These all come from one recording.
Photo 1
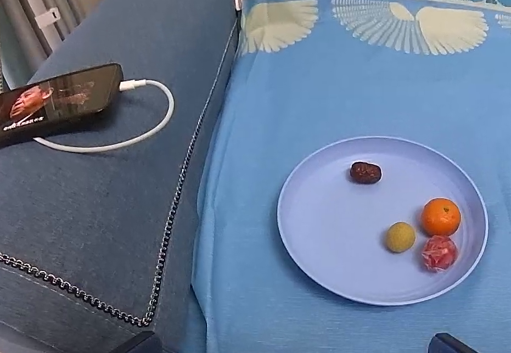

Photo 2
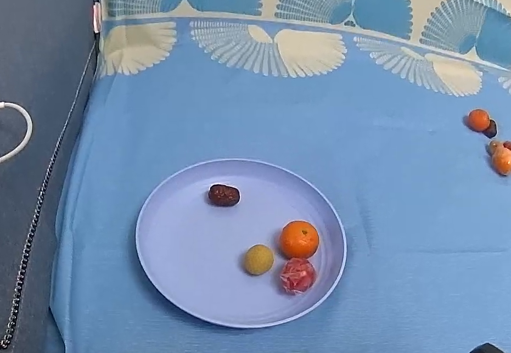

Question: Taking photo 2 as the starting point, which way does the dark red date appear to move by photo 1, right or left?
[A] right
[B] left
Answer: A

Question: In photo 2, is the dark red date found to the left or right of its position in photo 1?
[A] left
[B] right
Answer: A

